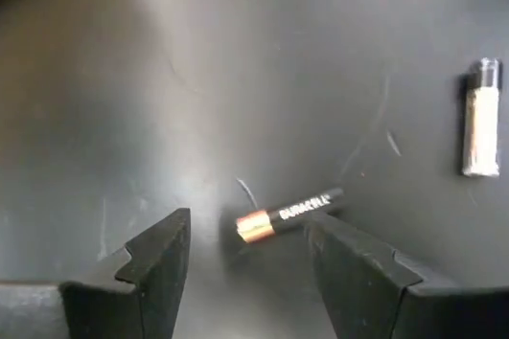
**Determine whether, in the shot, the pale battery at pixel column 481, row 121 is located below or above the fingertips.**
Above

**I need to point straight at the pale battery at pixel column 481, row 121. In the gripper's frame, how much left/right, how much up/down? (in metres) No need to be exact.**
Right 0.10 metres, up 0.03 metres

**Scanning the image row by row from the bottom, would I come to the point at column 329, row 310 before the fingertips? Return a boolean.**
True

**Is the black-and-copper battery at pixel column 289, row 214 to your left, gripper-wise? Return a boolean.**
False

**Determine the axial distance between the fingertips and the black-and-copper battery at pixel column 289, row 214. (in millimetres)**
25 millimetres

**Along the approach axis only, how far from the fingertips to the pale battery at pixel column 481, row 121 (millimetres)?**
31 millimetres

